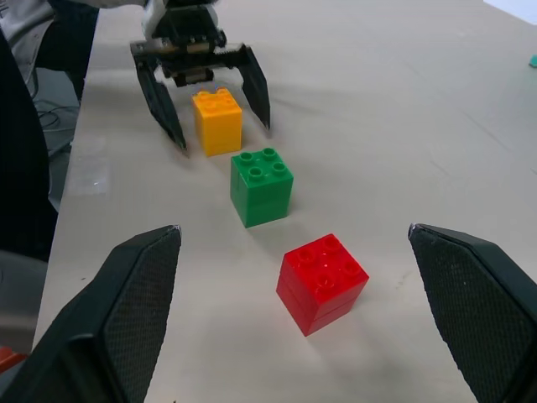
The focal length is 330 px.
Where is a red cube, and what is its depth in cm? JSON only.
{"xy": [321, 281], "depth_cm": 14.8}
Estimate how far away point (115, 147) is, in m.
0.252
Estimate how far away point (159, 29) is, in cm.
25.2
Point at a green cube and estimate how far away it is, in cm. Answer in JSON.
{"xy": [262, 180], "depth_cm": 19.3}
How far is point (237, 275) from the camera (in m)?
0.189
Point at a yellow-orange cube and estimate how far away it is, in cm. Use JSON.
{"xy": [219, 113], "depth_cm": 23.5}
